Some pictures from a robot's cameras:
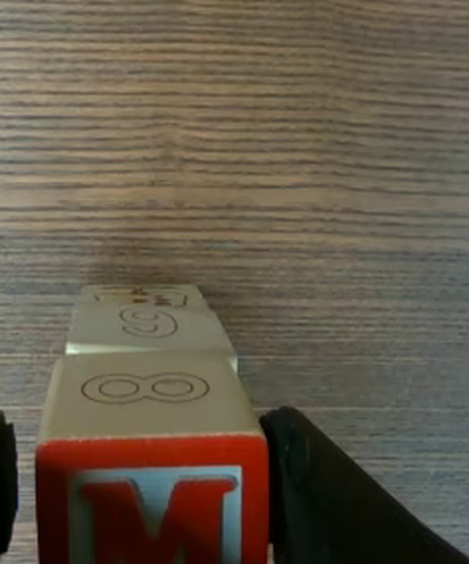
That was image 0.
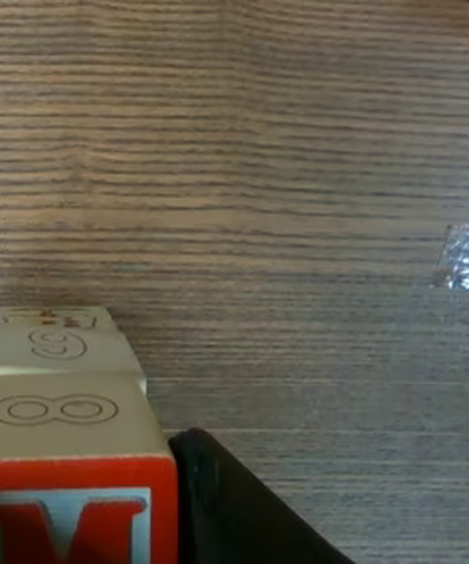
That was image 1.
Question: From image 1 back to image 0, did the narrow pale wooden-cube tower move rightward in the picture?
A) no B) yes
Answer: B)

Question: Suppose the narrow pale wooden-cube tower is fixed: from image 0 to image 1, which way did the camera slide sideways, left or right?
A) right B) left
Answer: A)

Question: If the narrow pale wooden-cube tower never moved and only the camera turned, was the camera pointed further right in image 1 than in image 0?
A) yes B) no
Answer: A)

